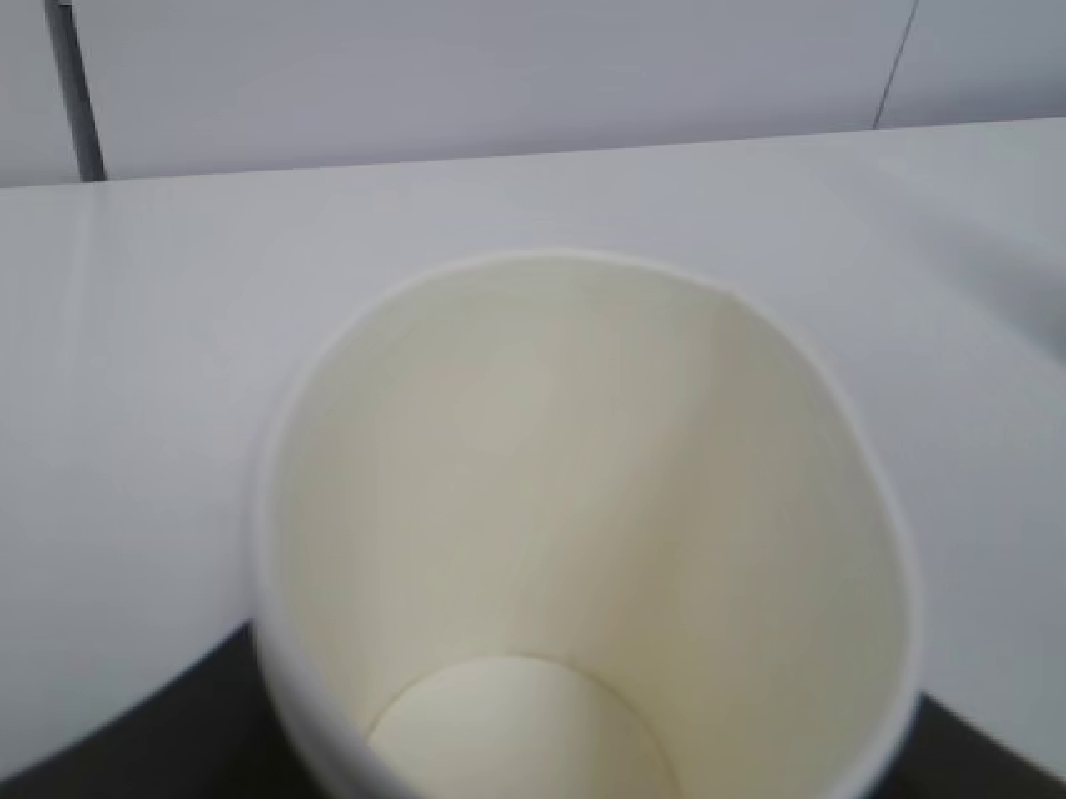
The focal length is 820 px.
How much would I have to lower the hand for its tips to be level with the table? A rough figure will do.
The tips are 36 millimetres up.
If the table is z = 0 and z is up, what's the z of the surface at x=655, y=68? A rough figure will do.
It's 32 millimetres up.
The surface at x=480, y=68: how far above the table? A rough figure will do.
It's 35 millimetres up.
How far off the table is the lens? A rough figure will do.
The camera is at 130 millimetres.
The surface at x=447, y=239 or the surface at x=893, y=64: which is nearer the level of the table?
It's the surface at x=447, y=239.
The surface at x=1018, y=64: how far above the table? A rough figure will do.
Its height is 29 millimetres.
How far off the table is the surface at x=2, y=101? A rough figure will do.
Its height is 27 millimetres.
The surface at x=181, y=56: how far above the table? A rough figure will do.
It's 41 millimetres up.
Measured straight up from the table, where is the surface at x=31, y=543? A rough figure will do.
It's 0 millimetres up.
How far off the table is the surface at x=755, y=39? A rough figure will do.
It's 45 millimetres up.
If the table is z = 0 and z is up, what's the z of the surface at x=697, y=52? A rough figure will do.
It's 39 millimetres up.
